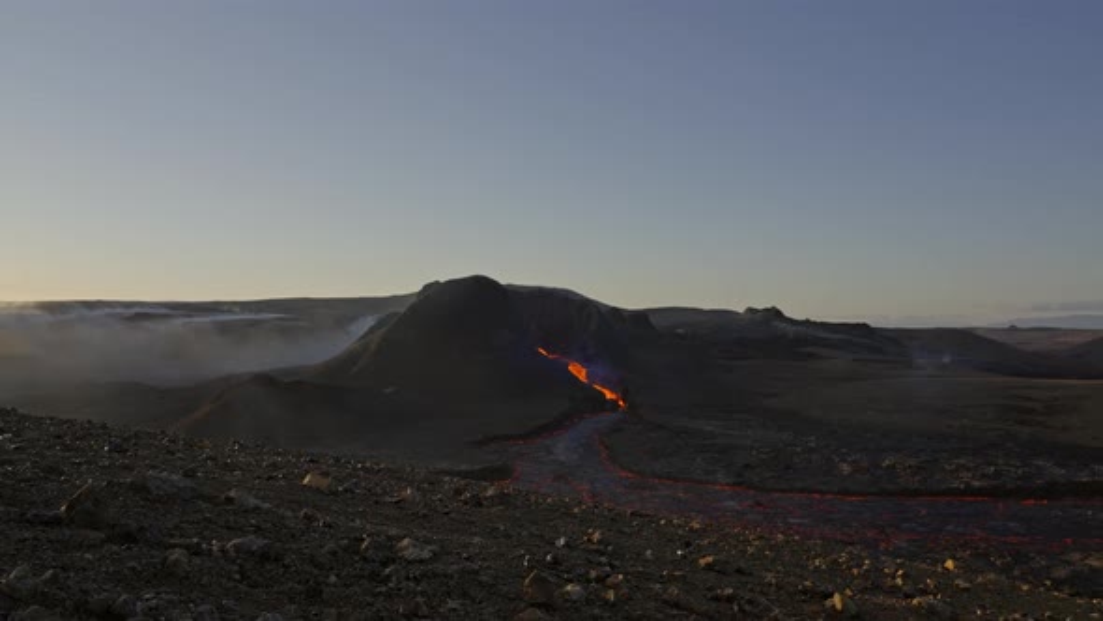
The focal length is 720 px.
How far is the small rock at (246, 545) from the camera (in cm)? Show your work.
Opposite edges: (225, 544), (272, 547)
Real size ≈ 42.0 cm
Size in pixels = sqrt((272 - 225)^2 + (547 - 544)^2) = 47 px
Depth = focal length * real size / size in pixels = 720 * 42.0 / 47 = 643.4 cm
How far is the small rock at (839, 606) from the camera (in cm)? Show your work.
Opposite edges: (824, 607), (857, 607)
Real size ≈ 38.3 cm
Size in pixels = 857 - 824 = 33 px
Depth = focal length * real size / size in pixels = 720 * 38.3 / 33 = 835.6 cm
